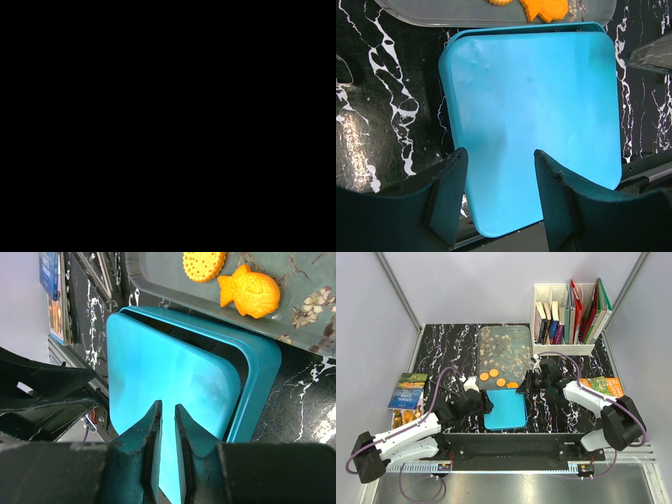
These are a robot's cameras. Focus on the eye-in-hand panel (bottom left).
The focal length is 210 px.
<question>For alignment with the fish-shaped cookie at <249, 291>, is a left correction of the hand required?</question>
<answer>no</answer>
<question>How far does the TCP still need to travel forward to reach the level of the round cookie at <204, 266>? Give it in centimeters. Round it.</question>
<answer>about 13cm</answer>
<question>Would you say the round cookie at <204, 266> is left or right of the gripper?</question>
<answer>right</answer>
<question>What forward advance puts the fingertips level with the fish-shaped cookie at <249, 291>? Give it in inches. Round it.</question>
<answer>about 3in</answer>
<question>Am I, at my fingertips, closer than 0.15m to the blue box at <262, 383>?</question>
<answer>yes</answer>
